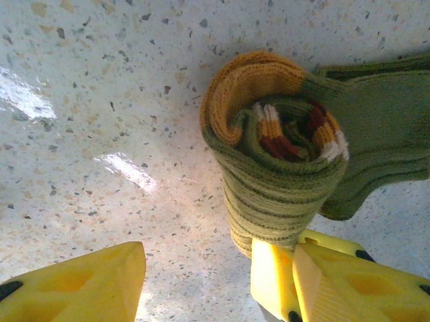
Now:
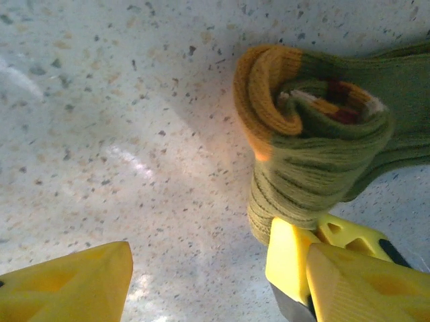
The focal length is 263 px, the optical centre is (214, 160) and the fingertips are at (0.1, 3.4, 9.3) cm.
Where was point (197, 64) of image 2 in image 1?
[174, 101]
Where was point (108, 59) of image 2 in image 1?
[87, 103]
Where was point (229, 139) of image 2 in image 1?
[211, 167]
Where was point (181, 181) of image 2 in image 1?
[167, 208]
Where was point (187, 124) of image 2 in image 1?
[168, 156]
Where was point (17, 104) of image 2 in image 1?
[2, 148]
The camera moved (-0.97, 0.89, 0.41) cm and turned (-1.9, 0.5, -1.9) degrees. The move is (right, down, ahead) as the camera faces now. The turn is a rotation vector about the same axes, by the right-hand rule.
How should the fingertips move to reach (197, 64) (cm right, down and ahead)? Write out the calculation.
In image 1: (174, 101)
Lens distortion: small
Corrected for the turn = (174, 101) rotated by (1.9, -0.5, 1.9) degrees = (173, 90)
Shift in y = 90 - 64 = 26 px
Pixels from centre = 90 - 160 = -70 px
Depth = (focal length * move down - pixels from centre * move ahead) / shift = (263 * 0.89 - (-70) * 0.41) / 26 = (234.07 - (-28.7)) / 26 = 262.77 / 26 = 10.1 cm
Right of the camera = (x - centre x) * depth / focal length = (197 - 214) * 10.1 / 263 = -0.7 cm
Down from the camera = (y - centre y) * depth / focal length = (64 - 160) * 10.1 / 263 = -3.7 cm
Offset = (right, down, depth) - fingertips = (-0.7, -3.7, 10.1) - (0.1, 3.4, 9.3) = (-0.8, -7.1, 0.8) cm
Between the fingers? no
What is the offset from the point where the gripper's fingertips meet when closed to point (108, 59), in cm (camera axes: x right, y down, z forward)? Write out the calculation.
In image 1: (87, 103)
Lens distortion: small
Corrected for the turn = (87, 103) rotated by (1.9, -0.5, 1.9) degrees = (85, 89)
Shift in y = 89 - 59 = 30 px
Pixels from centre = 89 - 160 = -71 px
Depth = (focal length * move down - pixels from centre * move ahead) / shift = (263 * 0.89 - (-71) * 0.41) / 30 = (234.07 - (-29.11)) / 30 = 263.18 / 30 = 8.8 cm
Right of the camera = (x - centre x) * depth / focal length = (108 - 214) * 8.8 / 263 = -3.5 cm
Down from the camera = (y - centre y) * depth / focal length = (59 - 160) * 8.8 / 263 = -3.4 cm
Offset = (right, down, depth) - fingertips = (-3.5, -3.4, 8.8) - (0.1, 3.4, 9.3) = (-3.6, -6.8, -0.5) cm
Between the fingers? no
